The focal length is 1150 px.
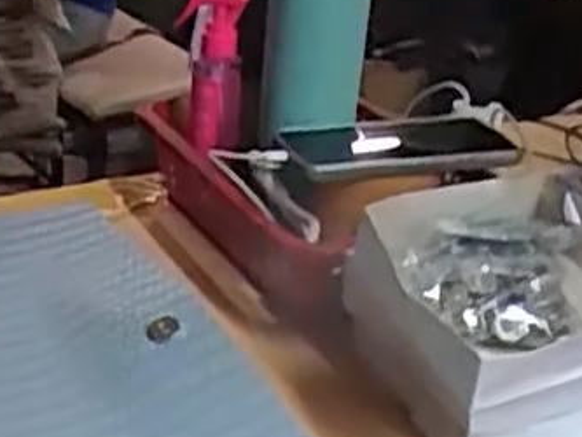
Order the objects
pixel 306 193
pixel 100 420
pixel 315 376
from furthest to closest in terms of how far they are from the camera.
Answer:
pixel 306 193
pixel 315 376
pixel 100 420

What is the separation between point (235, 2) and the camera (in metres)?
0.808

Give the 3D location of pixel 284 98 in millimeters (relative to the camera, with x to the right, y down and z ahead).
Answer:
(-6, -90, 870)

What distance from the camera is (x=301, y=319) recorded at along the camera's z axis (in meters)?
0.736

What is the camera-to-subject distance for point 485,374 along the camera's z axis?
558 millimetres

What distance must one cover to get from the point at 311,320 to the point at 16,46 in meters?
0.669

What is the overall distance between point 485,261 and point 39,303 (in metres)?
0.273

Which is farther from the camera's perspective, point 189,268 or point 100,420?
point 189,268

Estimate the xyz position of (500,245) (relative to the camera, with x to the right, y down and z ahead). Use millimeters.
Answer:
(112, 15, 628)

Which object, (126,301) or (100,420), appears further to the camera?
(126,301)

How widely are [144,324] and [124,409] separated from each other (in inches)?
2.53

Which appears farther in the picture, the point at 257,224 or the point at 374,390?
the point at 257,224

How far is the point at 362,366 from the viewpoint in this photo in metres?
0.684

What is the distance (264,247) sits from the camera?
2.457 ft

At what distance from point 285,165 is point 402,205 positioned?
14.2 cm

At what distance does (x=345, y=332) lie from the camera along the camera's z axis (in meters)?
0.715

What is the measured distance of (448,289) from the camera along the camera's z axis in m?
0.612

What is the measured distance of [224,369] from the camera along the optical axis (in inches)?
25.22

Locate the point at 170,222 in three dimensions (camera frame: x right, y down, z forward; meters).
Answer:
(-0.088, 0.003, 0.831)

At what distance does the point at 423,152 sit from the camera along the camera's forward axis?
2.522 ft

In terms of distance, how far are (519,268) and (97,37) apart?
1.295 meters

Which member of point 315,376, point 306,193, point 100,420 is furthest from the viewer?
point 306,193

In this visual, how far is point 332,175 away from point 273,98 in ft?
0.484
